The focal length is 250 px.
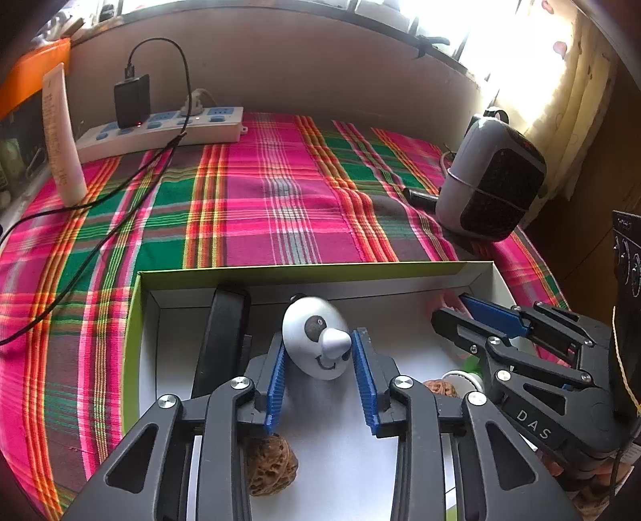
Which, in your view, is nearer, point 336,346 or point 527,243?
point 336,346

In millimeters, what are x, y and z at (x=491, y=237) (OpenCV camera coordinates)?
(192, -40, 228)

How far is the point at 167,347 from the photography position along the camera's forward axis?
0.11 metres

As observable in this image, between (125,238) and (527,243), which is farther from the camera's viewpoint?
(527,243)

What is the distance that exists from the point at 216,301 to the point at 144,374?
52 millimetres

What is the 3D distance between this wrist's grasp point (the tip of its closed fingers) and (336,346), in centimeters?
2.9

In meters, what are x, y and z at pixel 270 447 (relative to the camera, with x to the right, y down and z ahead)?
(-0.020, 0.068, 0.078)

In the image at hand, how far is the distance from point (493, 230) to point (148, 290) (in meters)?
0.30

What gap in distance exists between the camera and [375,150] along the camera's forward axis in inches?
12.80

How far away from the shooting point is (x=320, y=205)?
206 millimetres

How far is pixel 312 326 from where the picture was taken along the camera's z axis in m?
0.10

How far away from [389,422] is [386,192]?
0.778 ft

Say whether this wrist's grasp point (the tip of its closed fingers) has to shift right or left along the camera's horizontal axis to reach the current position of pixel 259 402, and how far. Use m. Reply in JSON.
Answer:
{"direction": "left", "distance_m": 0.019}

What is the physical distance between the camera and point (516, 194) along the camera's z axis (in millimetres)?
181

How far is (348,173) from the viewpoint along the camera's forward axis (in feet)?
0.84

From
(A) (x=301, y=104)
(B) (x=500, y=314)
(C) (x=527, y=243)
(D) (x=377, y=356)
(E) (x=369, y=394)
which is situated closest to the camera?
(E) (x=369, y=394)

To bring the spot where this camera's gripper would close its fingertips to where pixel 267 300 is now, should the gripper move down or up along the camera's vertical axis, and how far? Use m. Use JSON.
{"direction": "up", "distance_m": 0.020}

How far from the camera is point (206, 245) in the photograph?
0.15 m

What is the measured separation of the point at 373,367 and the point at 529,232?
994 mm

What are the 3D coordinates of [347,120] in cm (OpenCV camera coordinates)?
(5.3, -29.7, 41.5)

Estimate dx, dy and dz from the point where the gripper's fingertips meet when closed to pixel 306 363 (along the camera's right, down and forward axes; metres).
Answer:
(-0.006, 0.005, -0.028)

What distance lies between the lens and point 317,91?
356 millimetres

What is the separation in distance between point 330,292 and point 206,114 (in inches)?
10.82

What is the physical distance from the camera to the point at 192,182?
0.627ft

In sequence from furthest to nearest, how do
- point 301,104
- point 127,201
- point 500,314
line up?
point 301,104 > point 127,201 > point 500,314

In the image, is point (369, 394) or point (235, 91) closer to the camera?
point (369, 394)

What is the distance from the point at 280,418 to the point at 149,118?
0.36 m
